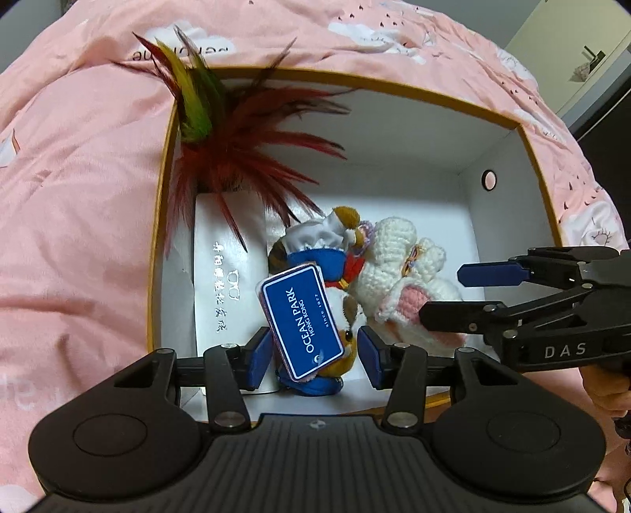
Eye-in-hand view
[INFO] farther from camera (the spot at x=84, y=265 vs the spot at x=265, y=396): spot at x=265, y=396
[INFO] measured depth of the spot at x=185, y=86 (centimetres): 14.8
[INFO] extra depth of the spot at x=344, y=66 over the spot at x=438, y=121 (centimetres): 12.0
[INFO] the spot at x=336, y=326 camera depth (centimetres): 17.4
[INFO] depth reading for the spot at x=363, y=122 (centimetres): 22.4
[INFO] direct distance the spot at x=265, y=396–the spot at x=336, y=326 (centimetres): 7.2
